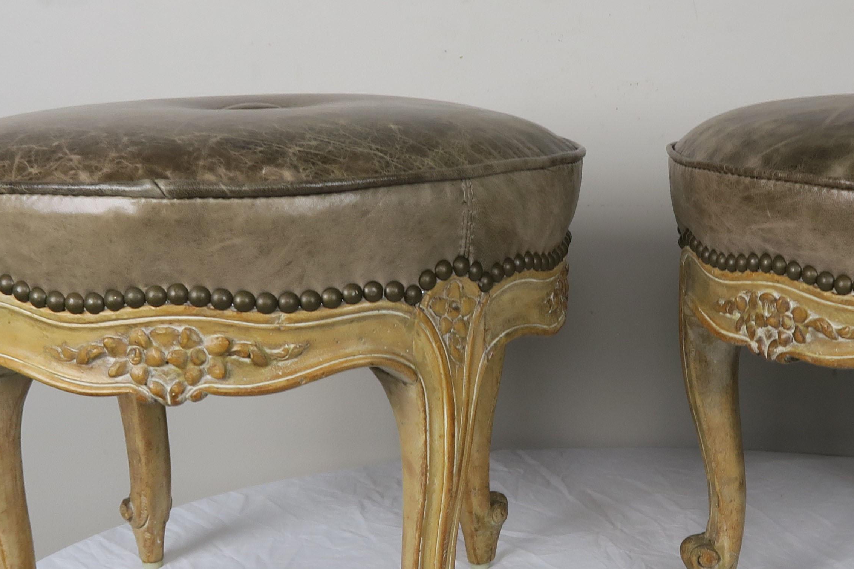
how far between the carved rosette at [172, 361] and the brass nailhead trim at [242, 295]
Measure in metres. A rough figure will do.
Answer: Approximately 0.06 metres.
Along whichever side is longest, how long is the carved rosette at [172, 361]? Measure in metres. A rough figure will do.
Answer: Approximately 0.16 metres.
